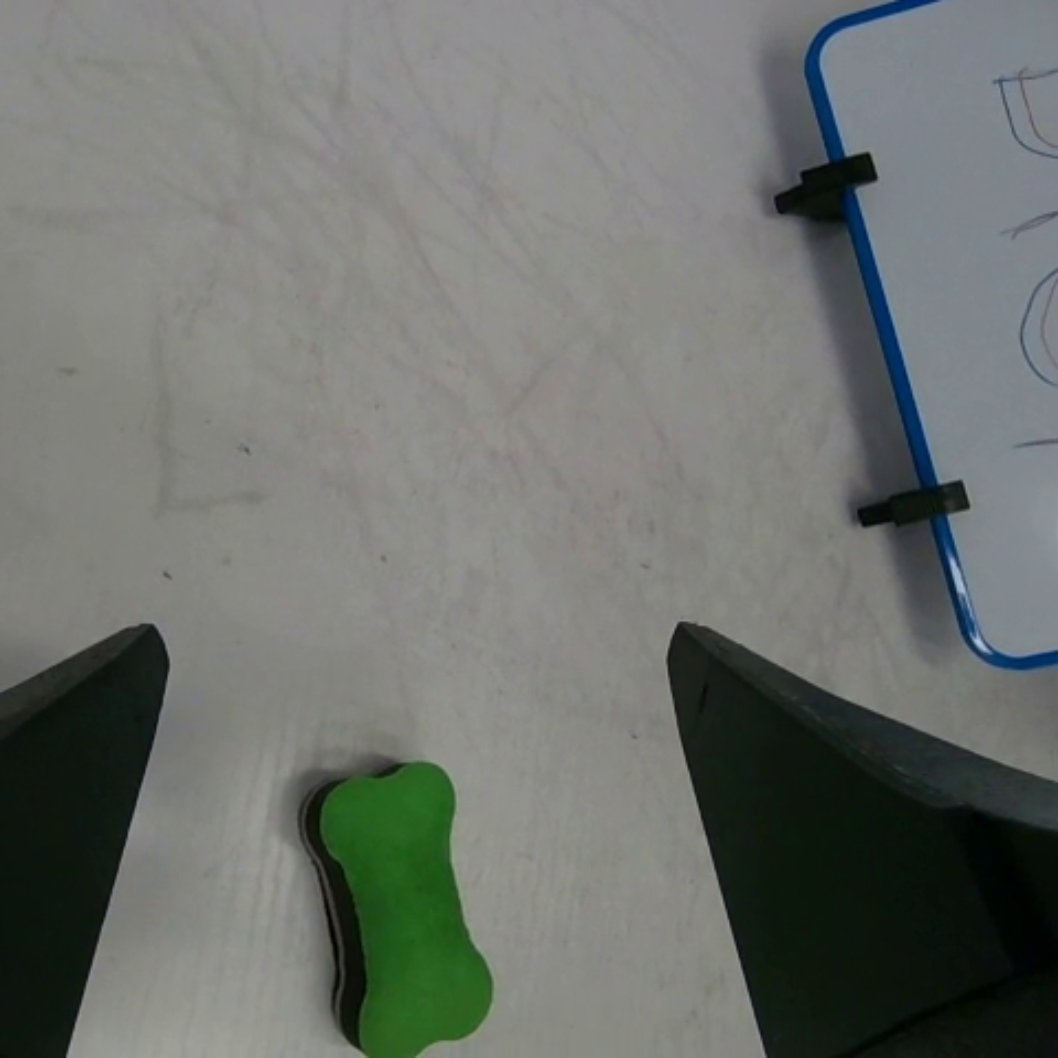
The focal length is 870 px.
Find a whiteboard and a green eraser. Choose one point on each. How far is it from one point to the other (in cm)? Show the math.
Whiteboard: at (984, 104), depth ≈ 35.6 cm
Green eraser: at (411, 970), depth ≈ 21.9 cm
Difference in the image plane ≈ 37.5 cm
Depth difference = 35.6 - 21.9 = 13.7 cm
Straight-line distance = √(difference in the image plane² + depth difference²) = √(37.5² + 13.7²) = 39.9 cm
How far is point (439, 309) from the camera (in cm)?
28.5
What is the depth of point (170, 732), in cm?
22.0
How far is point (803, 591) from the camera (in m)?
0.346
